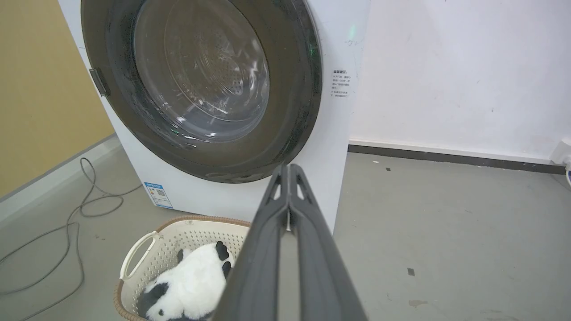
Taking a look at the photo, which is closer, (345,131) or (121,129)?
(345,131)

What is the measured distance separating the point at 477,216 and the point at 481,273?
0.745 feet

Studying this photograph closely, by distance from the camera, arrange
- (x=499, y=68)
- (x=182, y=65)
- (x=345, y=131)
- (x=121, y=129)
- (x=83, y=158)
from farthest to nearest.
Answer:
1. (x=83, y=158)
2. (x=499, y=68)
3. (x=121, y=129)
4. (x=182, y=65)
5. (x=345, y=131)

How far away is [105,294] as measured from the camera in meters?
0.555

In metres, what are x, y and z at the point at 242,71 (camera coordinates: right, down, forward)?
(-0.089, -0.185, 0.459)

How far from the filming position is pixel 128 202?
2.747ft

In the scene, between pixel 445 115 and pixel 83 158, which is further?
pixel 83 158

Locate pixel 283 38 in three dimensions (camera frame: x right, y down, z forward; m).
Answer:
(0.000, -0.186, 0.334)

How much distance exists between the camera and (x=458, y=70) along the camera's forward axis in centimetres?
76.5

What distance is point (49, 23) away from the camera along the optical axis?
2.646 ft

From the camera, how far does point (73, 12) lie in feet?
1.397

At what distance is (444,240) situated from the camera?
0.656 m

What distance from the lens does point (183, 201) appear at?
710mm

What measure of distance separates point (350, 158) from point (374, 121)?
0.194m

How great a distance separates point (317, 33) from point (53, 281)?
3.036 feet

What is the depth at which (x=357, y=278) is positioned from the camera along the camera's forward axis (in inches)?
22.65

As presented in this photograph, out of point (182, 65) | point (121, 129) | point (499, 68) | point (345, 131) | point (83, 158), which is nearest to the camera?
point (345, 131)

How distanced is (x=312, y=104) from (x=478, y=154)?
948mm

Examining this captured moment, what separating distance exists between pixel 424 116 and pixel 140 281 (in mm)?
1077

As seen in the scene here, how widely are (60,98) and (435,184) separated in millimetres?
1601

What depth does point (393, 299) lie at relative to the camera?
530mm

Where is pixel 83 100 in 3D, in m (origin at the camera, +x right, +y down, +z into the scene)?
(-0.928, -0.274, 0.976)
